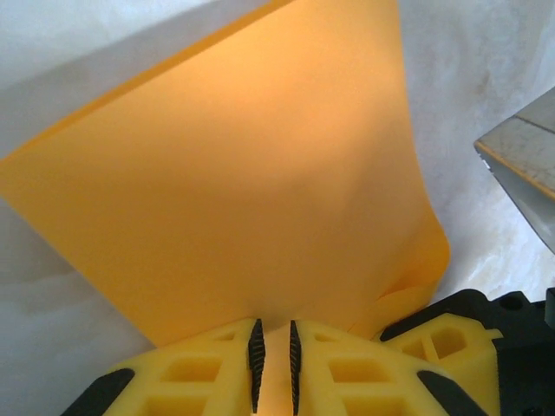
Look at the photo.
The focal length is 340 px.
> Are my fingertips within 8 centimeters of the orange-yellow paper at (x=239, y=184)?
yes
